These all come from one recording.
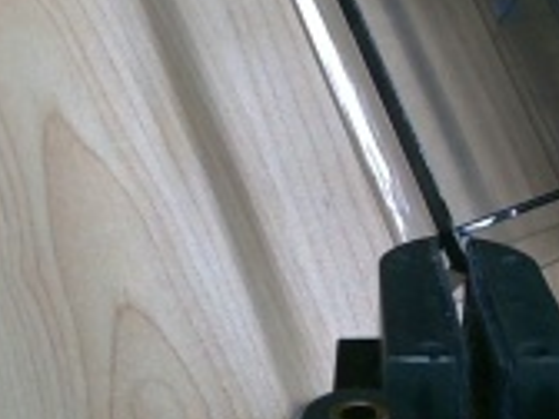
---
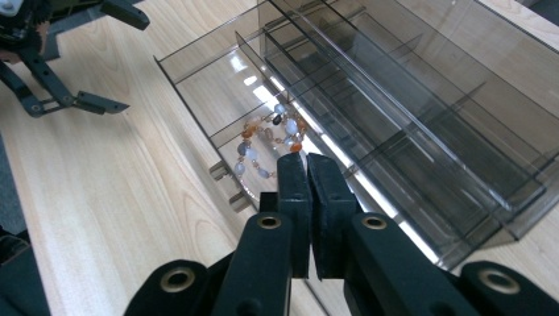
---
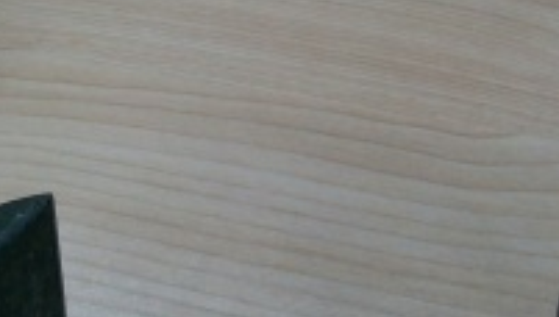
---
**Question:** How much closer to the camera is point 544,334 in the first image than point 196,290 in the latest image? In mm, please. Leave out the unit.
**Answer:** 67

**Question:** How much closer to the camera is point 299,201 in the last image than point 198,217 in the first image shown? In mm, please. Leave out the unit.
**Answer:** 41

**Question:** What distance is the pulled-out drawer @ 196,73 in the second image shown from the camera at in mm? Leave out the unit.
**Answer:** 322

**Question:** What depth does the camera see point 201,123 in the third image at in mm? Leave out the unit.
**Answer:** 178

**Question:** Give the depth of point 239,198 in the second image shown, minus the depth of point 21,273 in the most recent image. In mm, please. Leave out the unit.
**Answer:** 95

